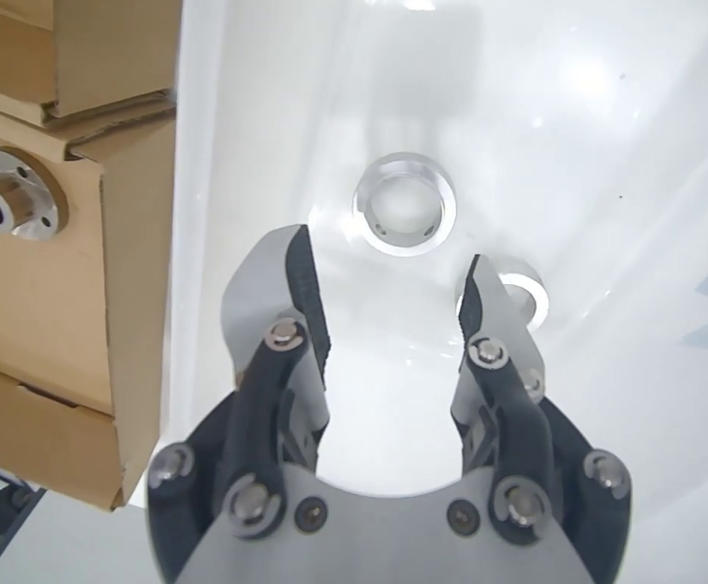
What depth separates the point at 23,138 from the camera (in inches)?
4.49

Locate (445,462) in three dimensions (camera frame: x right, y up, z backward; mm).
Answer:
(78, -146, -310)

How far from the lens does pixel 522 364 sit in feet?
0.292

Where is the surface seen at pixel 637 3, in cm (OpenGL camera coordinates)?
(10.7, 10.9, -11.2)

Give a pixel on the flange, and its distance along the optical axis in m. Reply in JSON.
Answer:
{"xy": [16, 202], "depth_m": 0.197}

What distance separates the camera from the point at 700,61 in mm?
117

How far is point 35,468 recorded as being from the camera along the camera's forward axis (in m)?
0.305

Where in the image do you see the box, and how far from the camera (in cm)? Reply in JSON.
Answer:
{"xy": [25, 329], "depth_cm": 29.2}

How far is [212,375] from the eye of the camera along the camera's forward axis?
287mm

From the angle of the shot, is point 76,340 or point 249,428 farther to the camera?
point 76,340

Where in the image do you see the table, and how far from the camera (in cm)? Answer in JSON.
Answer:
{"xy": [49, 564], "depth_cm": 59.1}

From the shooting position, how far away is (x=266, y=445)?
0.227 ft

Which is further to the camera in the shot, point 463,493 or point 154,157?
point 154,157

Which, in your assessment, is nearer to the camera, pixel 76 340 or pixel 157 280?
pixel 157 280

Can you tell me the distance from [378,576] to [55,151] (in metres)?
0.148

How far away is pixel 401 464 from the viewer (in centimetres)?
32.3

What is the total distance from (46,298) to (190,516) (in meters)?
0.277

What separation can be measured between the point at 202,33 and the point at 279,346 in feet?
0.479

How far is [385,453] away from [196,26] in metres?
0.320

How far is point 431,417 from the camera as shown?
0.276 metres

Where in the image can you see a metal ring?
(403, 205)
